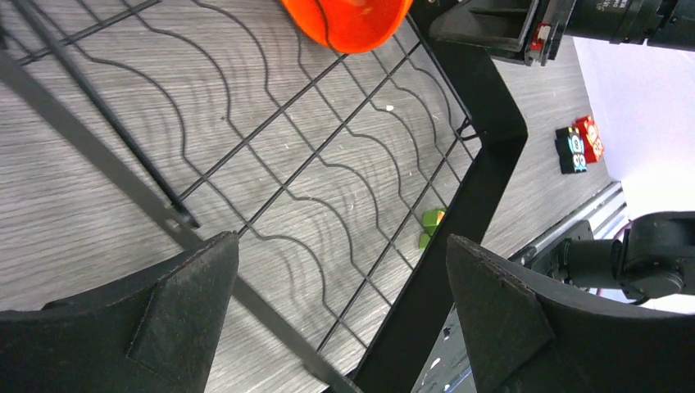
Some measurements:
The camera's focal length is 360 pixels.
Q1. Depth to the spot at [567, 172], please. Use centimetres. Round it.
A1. Approximately 52 centimetres.

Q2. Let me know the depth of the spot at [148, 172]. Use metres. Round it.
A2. I'd estimate 0.20 metres.

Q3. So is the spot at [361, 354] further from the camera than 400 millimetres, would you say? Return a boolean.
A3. False

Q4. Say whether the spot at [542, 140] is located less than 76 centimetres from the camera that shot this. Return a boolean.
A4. True

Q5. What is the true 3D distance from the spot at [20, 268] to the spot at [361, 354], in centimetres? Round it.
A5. Approximately 21 centimetres.

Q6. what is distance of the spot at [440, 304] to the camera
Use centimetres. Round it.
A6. Its depth is about 27 centimetres.

